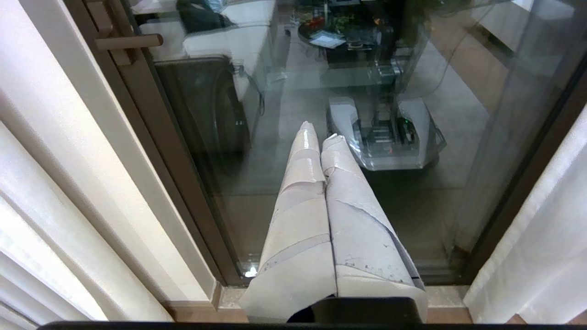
Based on this photo, what's the distance between point (77, 79) and the door handle seen at (128, 42), in centimetres? Digits only.
Answer: 9.9
What's farther from the viewpoint: the door handle seen at (128, 42) or point (14, 298)?
Answer: point (14, 298)
Would you say point (125, 187) sits under 100 cm away from the camera?
Answer: yes
Check which of point (77, 79) and point (208, 306) is farther from the camera.
Answer: point (208, 306)
Figure out whether point (213, 302) or point (268, 119) is nearer the camera.
Answer: point (268, 119)
Depth of point (7, 159) from the viewer, in centimetres? Digits only.
Answer: 45.7
